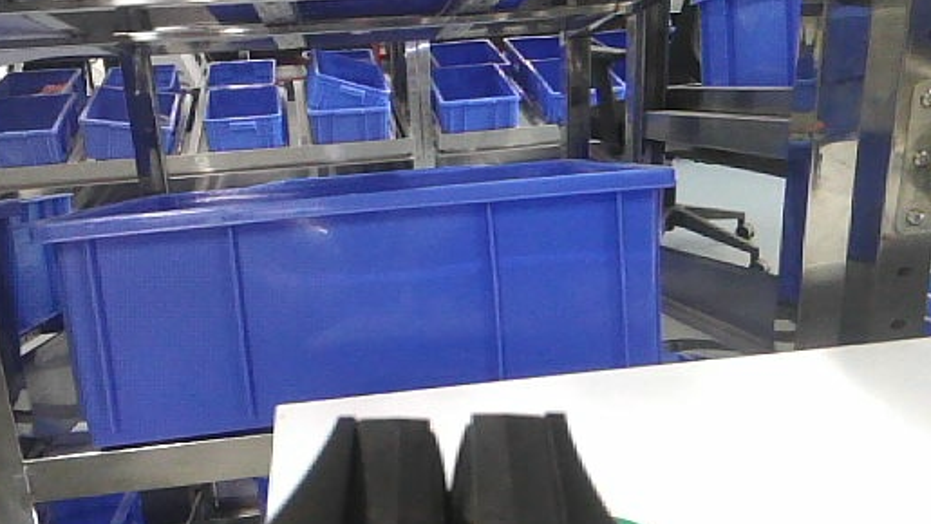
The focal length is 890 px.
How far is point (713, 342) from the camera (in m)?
0.910
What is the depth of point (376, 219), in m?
0.650
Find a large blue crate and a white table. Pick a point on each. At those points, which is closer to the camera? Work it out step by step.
Large blue crate: pixel (364, 291), depth ≈ 65.9 cm
White table: pixel (832, 488), depth ≈ 47.8 cm
Depths: 47.8 < 65.9
Answer: white table
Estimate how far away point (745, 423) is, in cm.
54.6
